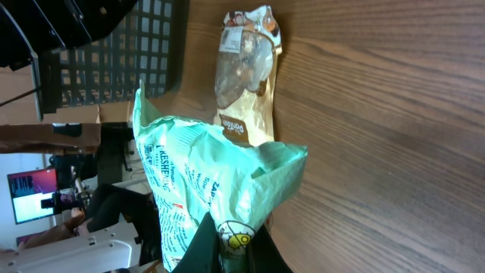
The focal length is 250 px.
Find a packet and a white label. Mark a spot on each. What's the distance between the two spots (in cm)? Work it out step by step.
Packet: at (250, 46), depth ≈ 37.2 cm
White label: at (229, 45), depth ≈ 39.0 cm
Offset across the image ≈ 3.3 cm
Depth offset = 39.0 - 37.2 = 1.8 cm
Total distance = √(offset across the image² + depth offset²) = √(3.3² + 1.8²) = 3.8 cm
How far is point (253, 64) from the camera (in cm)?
37.4
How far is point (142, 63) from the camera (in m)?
0.51
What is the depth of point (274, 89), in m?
0.37
